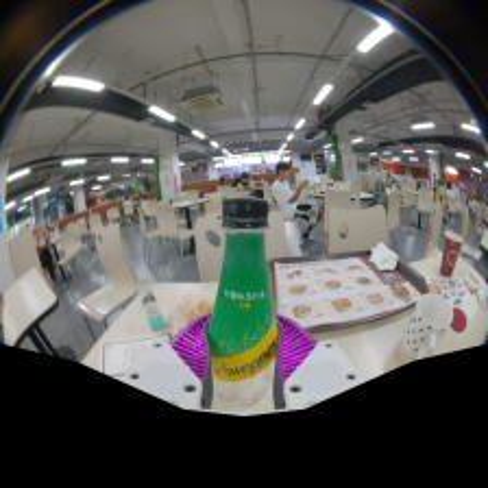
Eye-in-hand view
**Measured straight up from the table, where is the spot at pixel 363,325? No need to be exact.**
0cm

